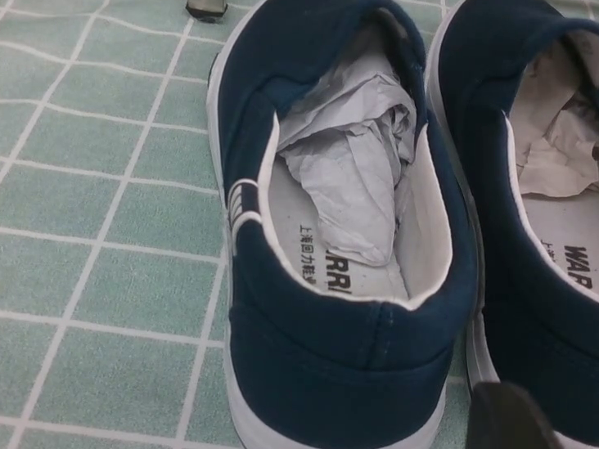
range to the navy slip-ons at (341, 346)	157 mm.
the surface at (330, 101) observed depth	235 mm.
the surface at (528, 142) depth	251 mm.
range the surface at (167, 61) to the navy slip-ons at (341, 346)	206 mm.
